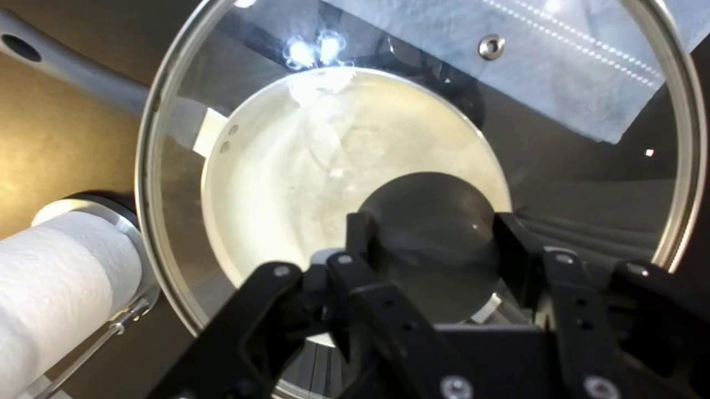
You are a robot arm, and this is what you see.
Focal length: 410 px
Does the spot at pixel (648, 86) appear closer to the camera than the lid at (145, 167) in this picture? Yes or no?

No

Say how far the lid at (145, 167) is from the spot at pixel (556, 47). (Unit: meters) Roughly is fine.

About 0.31 m.

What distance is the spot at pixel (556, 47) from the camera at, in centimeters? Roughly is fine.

Looks like 33 cm.

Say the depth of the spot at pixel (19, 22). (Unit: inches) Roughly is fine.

Estimated at 12 in.

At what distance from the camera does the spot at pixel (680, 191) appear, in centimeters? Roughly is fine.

19 cm, roughly.

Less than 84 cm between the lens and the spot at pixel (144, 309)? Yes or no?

Yes

